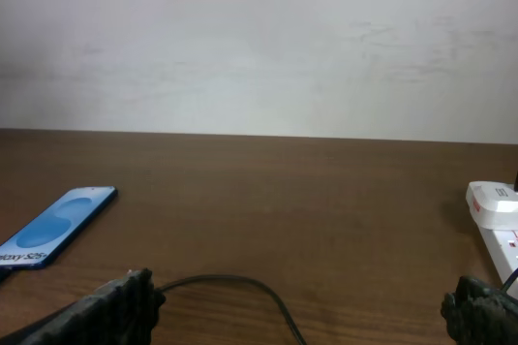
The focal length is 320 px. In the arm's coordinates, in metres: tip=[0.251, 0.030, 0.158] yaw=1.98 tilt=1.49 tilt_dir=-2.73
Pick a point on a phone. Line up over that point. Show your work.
Phone: pixel (30, 250)
Spot straight below the gripper: below the image
Error right in the image ≈ -0.322 m
Error up in the image ≈ 0.198 m
Image right, in the arm's axes = (cos(yaw), sin(yaw)) = (cos(1.98), sin(1.98)) = (-0.398, 0.917)
Image up, in the arm's axes = (-sin(yaw), cos(yaw)) = (-0.917, -0.398)
Move = error right × image right + error up × image up = -0.322 × (-0.398, 0.917) + 0.198 × (-0.917, -0.398) = (-0.053, -0.374) m
Goal = tip + move = (0.251, 0.030) + (-0.053, -0.374) = (0.198, -0.344) m
Distance to move = √((-0.053)² + (-0.374)²) = 0.378 m
Lined up to begin with (within 0.02 m)? 0.378 ≥ 0.02, so no
